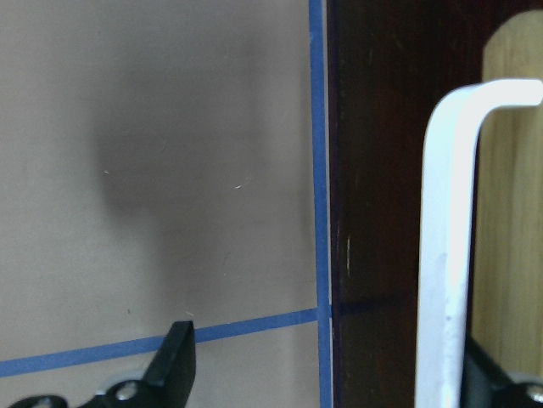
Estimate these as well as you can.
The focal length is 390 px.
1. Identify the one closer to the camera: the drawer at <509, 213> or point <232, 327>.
The drawer at <509, 213> is in front.
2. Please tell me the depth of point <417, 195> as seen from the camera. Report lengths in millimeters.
207 mm, roughly.
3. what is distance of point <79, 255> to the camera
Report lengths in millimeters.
I'd say 232 mm.
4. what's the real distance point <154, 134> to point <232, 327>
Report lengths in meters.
Looks like 0.137 m.
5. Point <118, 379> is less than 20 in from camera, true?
Yes
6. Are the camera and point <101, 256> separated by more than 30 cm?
No
